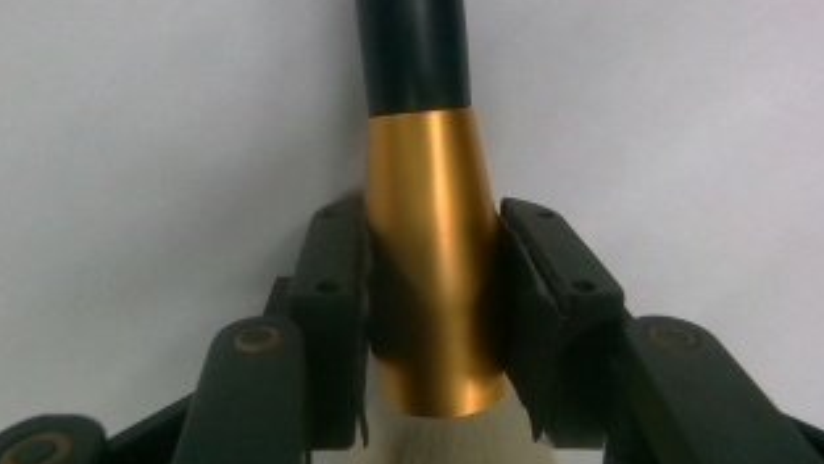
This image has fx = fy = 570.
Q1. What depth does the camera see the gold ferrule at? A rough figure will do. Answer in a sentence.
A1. Judging by eye, the gold ferrule is 8 cm from the camera.

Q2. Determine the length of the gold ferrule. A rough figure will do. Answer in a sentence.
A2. Tip to tip, the gold ferrule measures about 4 cm.

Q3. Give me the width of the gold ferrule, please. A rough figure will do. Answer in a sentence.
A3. The real-world width of the gold ferrule is close to 2 cm.

